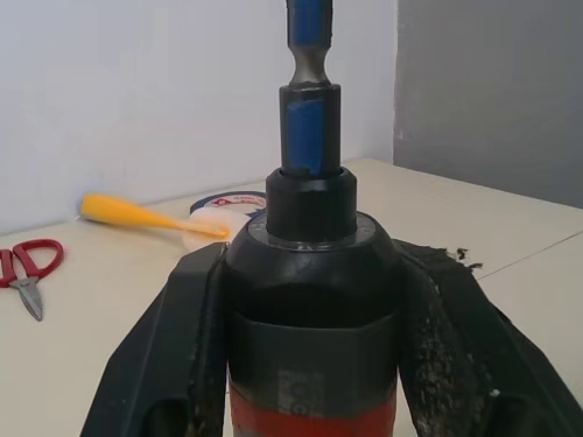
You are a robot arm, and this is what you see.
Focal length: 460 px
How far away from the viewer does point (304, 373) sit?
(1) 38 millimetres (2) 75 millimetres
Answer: (2)
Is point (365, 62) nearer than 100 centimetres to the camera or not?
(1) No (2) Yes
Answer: (2)
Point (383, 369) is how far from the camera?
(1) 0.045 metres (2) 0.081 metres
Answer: (2)
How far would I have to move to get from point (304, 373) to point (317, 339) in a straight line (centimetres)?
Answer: 0.6 centimetres.
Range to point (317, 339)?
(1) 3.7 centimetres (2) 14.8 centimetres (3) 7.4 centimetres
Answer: (3)
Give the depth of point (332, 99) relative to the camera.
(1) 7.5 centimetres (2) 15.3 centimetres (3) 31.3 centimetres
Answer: (1)
